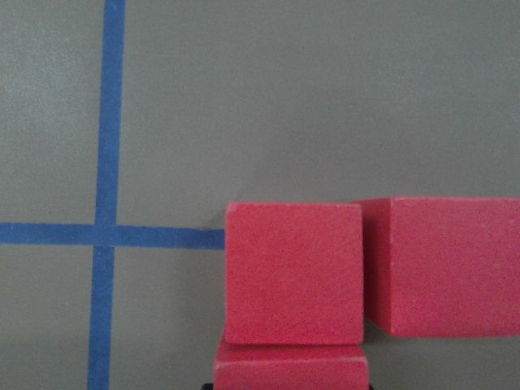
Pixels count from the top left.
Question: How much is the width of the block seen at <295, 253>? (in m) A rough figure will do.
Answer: Around 0.05 m

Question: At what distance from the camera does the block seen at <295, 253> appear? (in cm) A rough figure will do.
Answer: Around 13 cm

